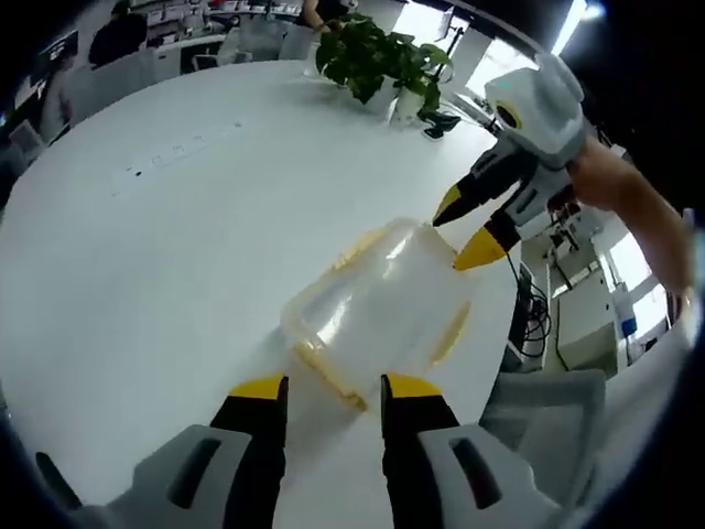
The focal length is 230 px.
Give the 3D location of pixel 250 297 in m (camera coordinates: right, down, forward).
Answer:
(-0.094, 0.030, 0.213)

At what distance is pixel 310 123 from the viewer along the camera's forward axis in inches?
16.27

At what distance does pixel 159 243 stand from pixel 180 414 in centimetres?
18.4

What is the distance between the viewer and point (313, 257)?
258mm

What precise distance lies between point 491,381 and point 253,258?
1.108ft

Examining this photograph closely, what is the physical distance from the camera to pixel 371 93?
1.578 ft

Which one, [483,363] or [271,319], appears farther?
[483,363]

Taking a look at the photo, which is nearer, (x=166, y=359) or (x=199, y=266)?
(x=166, y=359)

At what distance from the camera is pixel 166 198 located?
9.09 inches

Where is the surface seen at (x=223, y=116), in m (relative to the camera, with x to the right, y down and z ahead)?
(-0.254, -0.308, 0.357)

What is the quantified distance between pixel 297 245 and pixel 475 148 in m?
0.842

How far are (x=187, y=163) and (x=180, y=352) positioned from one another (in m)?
0.274

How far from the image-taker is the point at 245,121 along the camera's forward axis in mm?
362

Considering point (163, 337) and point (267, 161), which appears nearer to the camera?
point (163, 337)

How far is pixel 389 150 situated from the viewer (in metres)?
0.445

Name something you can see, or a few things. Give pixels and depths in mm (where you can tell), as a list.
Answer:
- white table (164, 255): 199 mm
- unlabelled clear container (380, 302)

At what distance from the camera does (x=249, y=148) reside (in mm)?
323

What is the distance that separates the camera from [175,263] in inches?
7.87
